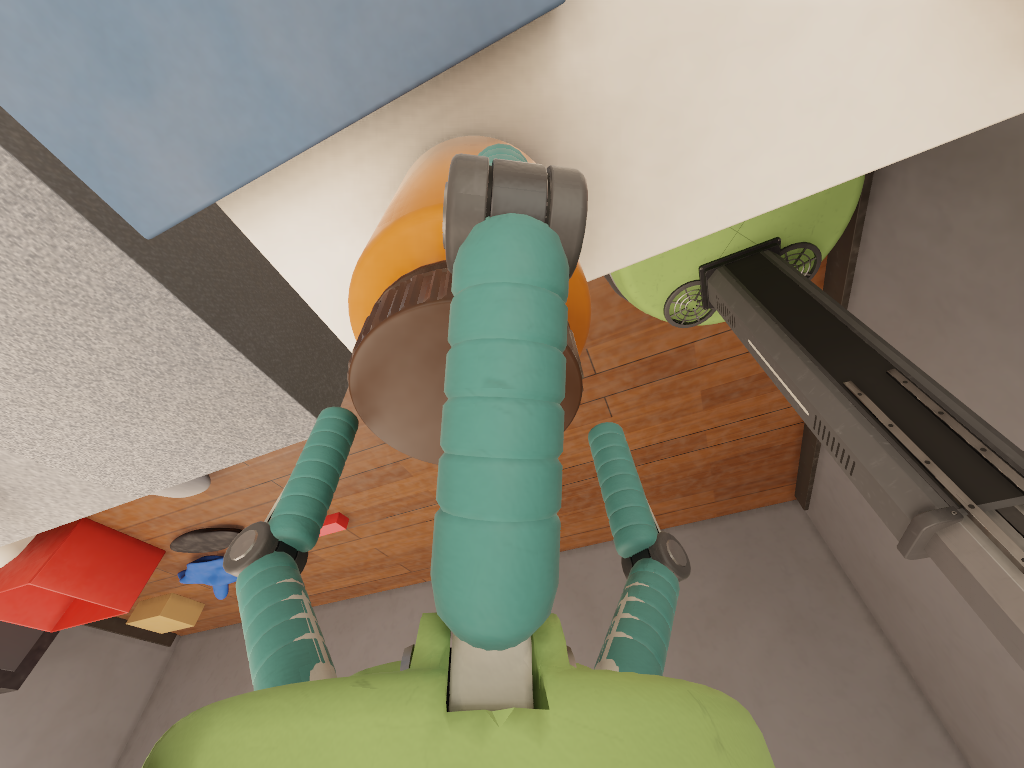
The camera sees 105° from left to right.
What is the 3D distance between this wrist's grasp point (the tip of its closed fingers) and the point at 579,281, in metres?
0.04

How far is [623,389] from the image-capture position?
1506 mm

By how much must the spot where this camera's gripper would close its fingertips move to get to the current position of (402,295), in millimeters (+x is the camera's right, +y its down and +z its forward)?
(-20, -17, -25)

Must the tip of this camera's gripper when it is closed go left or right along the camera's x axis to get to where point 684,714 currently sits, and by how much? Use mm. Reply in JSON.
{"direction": "right", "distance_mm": 26}

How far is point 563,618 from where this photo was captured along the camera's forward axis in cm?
217.9

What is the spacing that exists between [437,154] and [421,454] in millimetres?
130

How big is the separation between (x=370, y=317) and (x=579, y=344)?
0.248ft

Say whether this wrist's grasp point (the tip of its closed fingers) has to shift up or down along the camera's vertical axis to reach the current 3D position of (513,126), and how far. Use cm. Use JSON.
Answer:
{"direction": "up", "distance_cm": 12.0}

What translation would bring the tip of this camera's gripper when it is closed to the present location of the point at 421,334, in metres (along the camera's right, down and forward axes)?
(-0.014, -0.007, -0.029)

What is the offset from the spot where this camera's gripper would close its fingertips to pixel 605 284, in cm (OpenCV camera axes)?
(29.6, -29.8, 106.8)

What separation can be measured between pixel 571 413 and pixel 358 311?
0.261 feet

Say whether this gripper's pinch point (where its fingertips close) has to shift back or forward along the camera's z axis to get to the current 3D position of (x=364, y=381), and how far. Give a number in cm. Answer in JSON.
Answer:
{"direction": "back", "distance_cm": 1.9}

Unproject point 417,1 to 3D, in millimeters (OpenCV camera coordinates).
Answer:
(-34, -138, 141)

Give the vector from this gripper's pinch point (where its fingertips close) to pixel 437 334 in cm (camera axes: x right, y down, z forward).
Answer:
(-1.0, -0.7, -2.9)

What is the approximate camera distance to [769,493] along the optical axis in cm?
206.9

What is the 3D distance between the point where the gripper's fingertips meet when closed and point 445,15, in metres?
0.13

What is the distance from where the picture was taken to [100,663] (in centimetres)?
274.4

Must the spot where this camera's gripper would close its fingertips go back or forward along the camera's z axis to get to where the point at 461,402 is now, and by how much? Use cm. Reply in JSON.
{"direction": "back", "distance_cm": 9.0}

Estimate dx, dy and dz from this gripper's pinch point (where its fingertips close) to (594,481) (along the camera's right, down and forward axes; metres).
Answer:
(0.416, 0.486, 1.796)

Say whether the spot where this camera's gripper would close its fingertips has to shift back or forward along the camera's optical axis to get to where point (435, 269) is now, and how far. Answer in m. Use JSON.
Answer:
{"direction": "back", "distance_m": 0.018}
